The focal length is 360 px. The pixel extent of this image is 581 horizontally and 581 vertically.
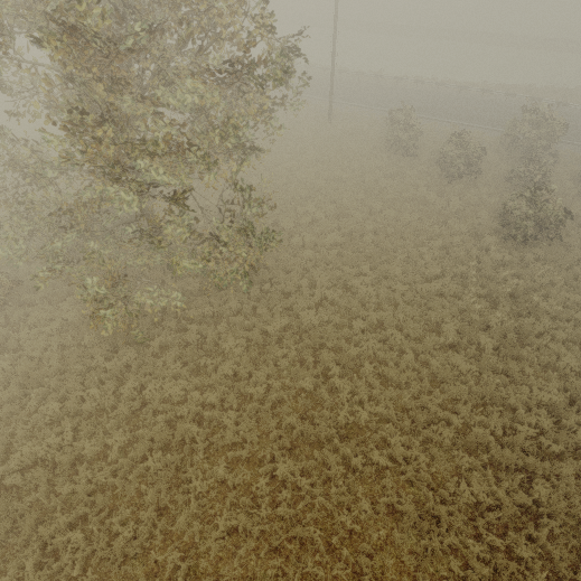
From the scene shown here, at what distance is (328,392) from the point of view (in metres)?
11.8

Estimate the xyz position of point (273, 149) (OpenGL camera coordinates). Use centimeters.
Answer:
(-115, 968, -2389)

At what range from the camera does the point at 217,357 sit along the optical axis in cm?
1257

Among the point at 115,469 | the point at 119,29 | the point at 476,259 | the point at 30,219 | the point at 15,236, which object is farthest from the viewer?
the point at 476,259

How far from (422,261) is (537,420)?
721 cm

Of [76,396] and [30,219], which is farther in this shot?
[30,219]

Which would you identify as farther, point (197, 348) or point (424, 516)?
point (197, 348)

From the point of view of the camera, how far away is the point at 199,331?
13330 mm

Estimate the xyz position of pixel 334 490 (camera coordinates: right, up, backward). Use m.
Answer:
(1.12, -5.13, -9.60)

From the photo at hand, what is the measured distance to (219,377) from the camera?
39.3 ft

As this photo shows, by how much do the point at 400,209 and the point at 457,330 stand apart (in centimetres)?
789

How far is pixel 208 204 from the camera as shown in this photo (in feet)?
61.8

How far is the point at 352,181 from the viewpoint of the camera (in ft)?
66.6

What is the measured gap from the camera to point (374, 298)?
1429 centimetres

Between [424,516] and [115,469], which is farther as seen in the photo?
[115,469]

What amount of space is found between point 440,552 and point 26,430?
11470mm

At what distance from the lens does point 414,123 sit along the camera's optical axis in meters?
22.2

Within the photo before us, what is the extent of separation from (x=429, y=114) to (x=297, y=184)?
16.4 m

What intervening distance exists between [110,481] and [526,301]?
15832mm

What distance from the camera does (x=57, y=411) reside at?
1077 cm

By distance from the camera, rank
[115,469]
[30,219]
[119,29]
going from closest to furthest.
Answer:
[119,29], [115,469], [30,219]

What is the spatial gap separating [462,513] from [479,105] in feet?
106

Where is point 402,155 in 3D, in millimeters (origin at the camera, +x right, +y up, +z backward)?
(7300, 8889, -22915)
